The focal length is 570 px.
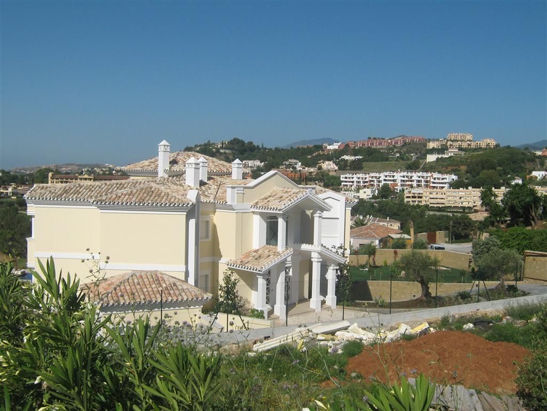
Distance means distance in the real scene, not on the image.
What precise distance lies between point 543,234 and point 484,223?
19059mm

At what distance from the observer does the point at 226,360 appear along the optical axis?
893 centimetres

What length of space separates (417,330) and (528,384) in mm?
6535

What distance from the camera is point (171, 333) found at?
10.7 metres

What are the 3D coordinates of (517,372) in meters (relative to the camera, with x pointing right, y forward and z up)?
(4.22, 9.92, -2.88)

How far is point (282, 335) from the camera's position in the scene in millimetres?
15172

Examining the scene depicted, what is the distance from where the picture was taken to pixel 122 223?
59.6 ft

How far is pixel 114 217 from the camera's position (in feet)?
59.5

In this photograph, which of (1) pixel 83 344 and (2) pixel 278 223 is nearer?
(1) pixel 83 344

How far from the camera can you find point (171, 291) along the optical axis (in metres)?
16.0

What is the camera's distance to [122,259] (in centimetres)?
1806

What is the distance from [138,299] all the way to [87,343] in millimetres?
10437

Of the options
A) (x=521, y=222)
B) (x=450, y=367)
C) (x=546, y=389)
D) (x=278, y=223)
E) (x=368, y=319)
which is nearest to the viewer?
(x=546, y=389)

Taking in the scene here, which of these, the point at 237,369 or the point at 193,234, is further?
the point at 193,234

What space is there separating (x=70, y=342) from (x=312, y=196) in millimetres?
16514

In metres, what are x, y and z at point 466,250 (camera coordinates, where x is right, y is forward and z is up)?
(15.52, 46.03, -3.63)

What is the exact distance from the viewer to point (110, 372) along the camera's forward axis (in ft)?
17.0

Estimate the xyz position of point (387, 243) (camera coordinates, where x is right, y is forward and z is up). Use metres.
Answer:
(10.56, 53.25, -3.50)

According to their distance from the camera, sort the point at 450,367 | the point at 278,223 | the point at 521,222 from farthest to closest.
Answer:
the point at 521,222 → the point at 278,223 → the point at 450,367

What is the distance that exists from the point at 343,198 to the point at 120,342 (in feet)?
71.1

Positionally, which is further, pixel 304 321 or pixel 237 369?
pixel 304 321

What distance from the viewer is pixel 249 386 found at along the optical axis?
5887 mm

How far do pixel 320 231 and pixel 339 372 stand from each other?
1076 cm
